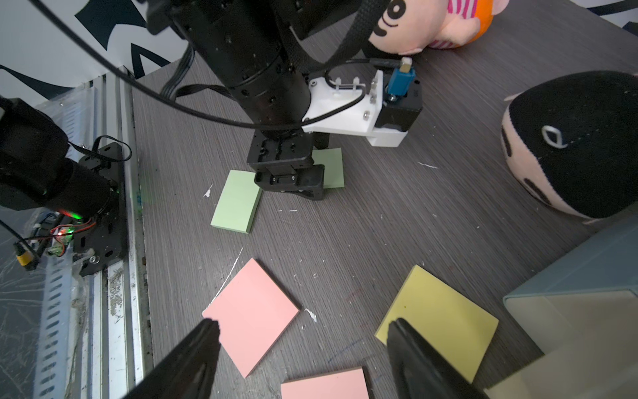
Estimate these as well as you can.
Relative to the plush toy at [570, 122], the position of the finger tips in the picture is lower.
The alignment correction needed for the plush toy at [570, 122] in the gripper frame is 20.6 cm to the right and 6.1 cm up.
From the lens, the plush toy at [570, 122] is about 17.7 cm away.
